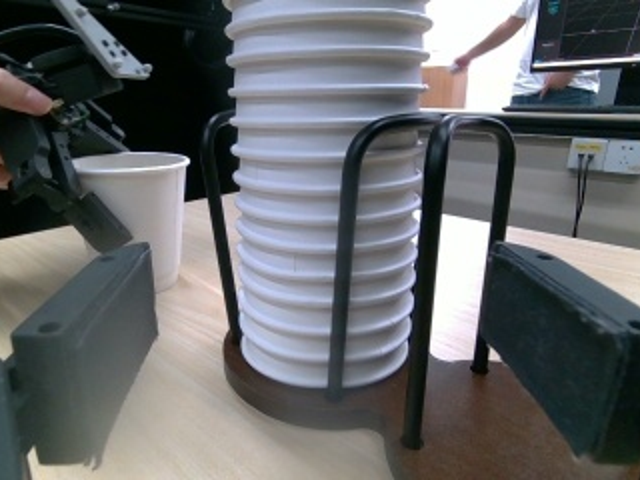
Camera-to-monitor at 623,31 range?
Approx. 147.4 centimeters
What's the camera depth reading for the spot at 241,431?
Approx. 18.5 centimeters
Would you say the spot at 435,171 lies more than 10 centimeters from where the camera is? True or false?
True
What's the distance between the spot at 241,431 and the monitor at 623,31?
Approx. 179.6 centimeters
Give me the range from the camera to the spot at 221,23.
Approx. 143.5 centimeters
Depth reading at the spot at 427,273?
Approx. 15.1 centimeters
What is the true 3D distance from the spot at 221,23 to the spot at 213,57?
Approx. 11.5 centimeters
Please determine how far apart the spot at 171,137 and the spot at 427,273 are.
Approx. 134.3 centimeters
